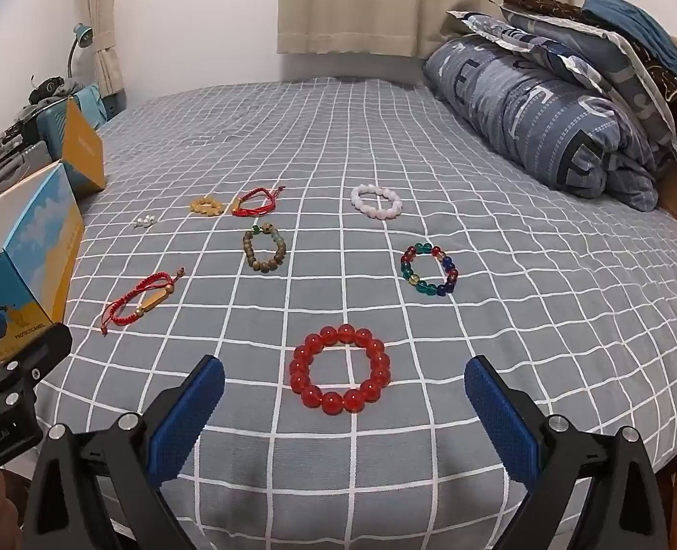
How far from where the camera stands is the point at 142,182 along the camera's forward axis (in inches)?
18.20

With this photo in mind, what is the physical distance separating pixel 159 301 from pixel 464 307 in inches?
10.95

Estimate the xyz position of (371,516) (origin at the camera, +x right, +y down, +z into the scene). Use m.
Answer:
(0.017, 0.134, 0.125)

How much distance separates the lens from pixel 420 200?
383mm

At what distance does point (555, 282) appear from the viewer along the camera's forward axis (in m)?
0.26

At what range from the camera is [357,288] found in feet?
0.87

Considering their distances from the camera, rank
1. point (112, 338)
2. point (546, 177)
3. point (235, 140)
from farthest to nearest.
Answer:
point (235, 140)
point (546, 177)
point (112, 338)

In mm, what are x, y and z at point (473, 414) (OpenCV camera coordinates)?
(89, 93, 169)

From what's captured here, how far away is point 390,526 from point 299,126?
0.80 m

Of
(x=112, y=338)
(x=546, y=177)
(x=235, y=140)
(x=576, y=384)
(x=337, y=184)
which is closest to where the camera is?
(x=576, y=384)

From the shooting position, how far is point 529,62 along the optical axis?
492 mm

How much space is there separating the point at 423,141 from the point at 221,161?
45.3 cm

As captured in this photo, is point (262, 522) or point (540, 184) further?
point (540, 184)

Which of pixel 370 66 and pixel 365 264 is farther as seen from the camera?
pixel 370 66

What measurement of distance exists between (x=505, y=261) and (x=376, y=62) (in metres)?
1.11

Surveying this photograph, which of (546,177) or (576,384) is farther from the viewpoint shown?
(546,177)

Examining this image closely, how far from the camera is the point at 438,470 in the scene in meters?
0.14

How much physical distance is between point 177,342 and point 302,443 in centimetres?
12.6

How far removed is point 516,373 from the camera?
190 mm

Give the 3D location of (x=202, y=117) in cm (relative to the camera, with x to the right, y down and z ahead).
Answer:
(-46.6, -53.4, 83.6)

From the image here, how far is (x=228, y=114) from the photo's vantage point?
2.766 ft

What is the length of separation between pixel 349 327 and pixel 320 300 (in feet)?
0.13

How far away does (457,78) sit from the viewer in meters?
0.71
